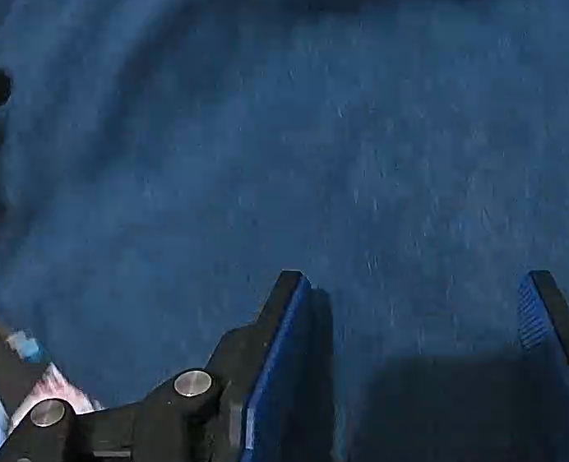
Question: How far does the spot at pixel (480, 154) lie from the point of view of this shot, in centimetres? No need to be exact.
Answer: The depth is 12 cm.

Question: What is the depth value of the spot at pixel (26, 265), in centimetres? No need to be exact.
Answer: Approximately 19 cm.

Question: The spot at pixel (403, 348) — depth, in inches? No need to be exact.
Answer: I'd say 5 in.

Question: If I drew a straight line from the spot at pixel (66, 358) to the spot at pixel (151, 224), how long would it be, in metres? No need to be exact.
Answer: Looks like 0.06 m.

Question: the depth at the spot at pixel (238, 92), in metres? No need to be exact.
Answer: About 0.16 m from the camera.

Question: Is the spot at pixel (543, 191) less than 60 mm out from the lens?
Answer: No

